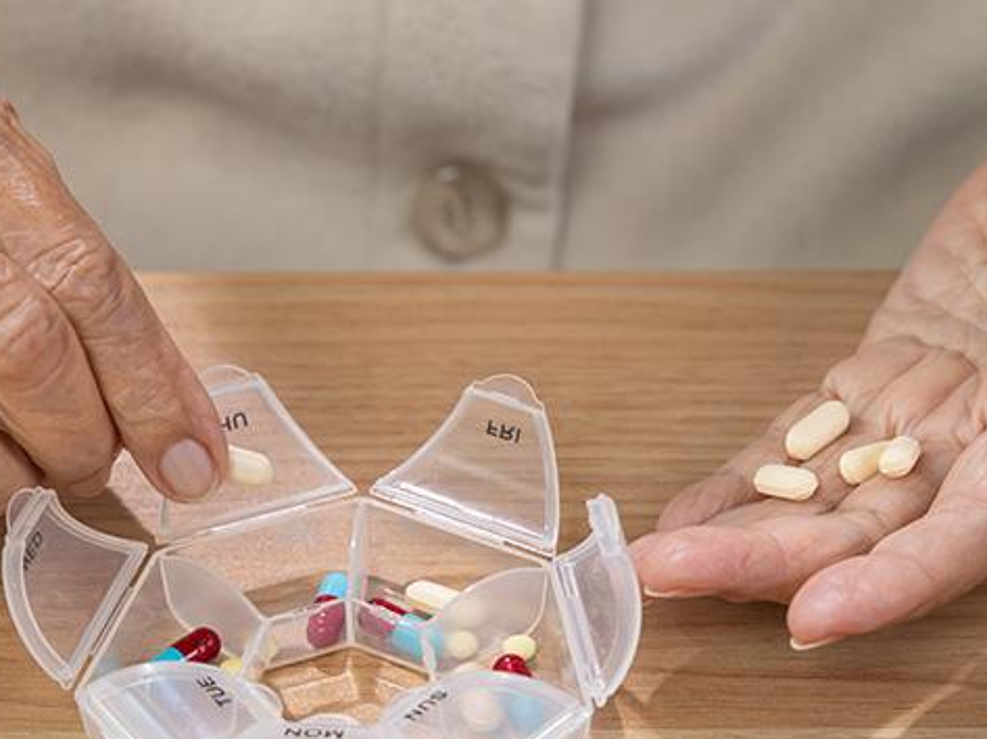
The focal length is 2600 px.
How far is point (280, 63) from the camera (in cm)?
61.0
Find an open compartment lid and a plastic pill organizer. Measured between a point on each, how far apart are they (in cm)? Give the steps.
Open compartment lid: at (599, 604), depth ≈ 46.3 cm
Plastic pill organizer: at (293, 618), depth ≈ 47.9 cm
Difference across the image ≈ 5.6 cm
Depth difference = 47.9 - 46.3 = 1.6 cm
Straight-line distance = √(difference across the image² + depth difference²) = √(5.6² + 1.6²) = 5.8 cm
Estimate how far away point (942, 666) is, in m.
0.469
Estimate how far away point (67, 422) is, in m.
0.471
